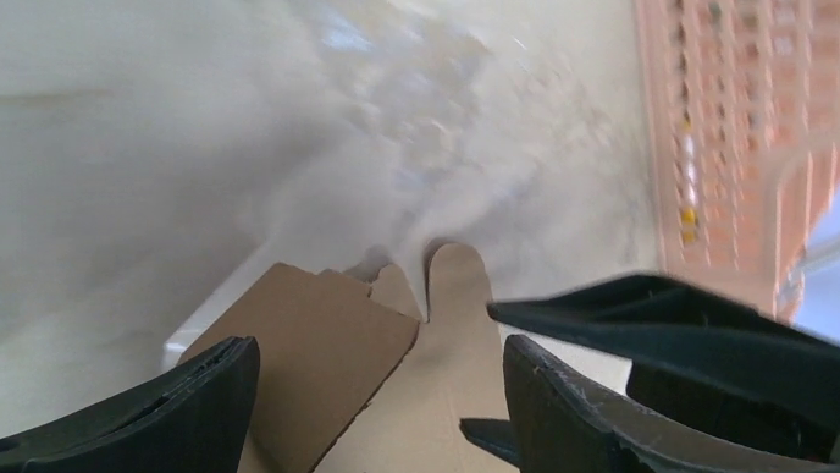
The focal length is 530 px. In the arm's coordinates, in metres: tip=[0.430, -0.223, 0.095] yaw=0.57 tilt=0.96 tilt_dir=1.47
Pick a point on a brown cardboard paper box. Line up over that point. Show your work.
Brown cardboard paper box: at (357, 446)
Where the gripper would land: (312, 324)
Offset right in the image ~ 0.054 m
Offset up in the image ~ -0.081 m
Image right, in the arm's axes = (cos(yaw), sin(yaw)) = (cos(0.57), sin(0.57)) = (0.842, 0.540)
Image up, in the arm's axes = (-sin(yaw), cos(yaw)) = (-0.540, 0.842)
Move = offset right * image right + offset up * image up = 0.054 * (0.842, 0.540) + (-0.081) * (-0.540, 0.842) = (0.089, -0.039) m
New position = tip + move = (0.430, -0.223) + (0.089, -0.039) = (0.519, -0.262) m
Distance to move = sqrt(0.089**2 + (-0.039)**2) = 0.097 m
Lined up before the move (within 0.02 m)? 0.097 >= 0.02, so no
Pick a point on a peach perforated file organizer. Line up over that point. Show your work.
Peach perforated file organizer: at (780, 37)
Where the gripper would land: (312, 324)
Offset right in the image ~ 0.306 m
Offset up in the image ~ 0.138 m
Image right, in the arm's axes = (cos(yaw), sin(yaw)) = (cos(0.57), sin(0.57)) = (0.842, 0.540)
Image up, in the arm's axes = (-sin(yaw), cos(yaw)) = (-0.540, 0.842)
Move = offset right * image right + offset up * image up = 0.306 * (0.842, 0.540) + 0.138 * (-0.540, 0.842) = (0.183, 0.281) m
New position = tip + move = (0.430, -0.223) + (0.183, 0.281) = (0.613, 0.058) m
Distance to move = sqrt(0.183**2 + 0.281**2) = 0.335 m
Lined up before the move (within 0.02 m)? 0.335 >= 0.02, so no
